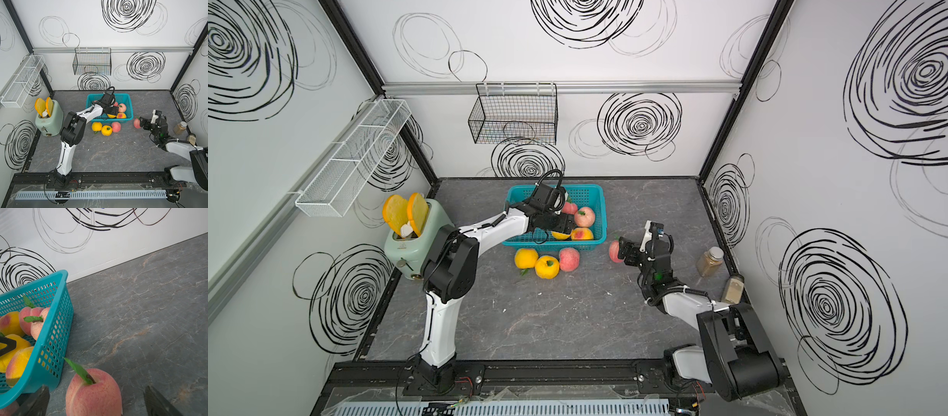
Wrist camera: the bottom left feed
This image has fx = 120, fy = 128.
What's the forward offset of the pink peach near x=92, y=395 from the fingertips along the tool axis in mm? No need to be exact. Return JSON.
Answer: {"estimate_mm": 15}
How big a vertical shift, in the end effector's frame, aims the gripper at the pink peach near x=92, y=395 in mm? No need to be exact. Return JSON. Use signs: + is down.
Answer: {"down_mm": 49}
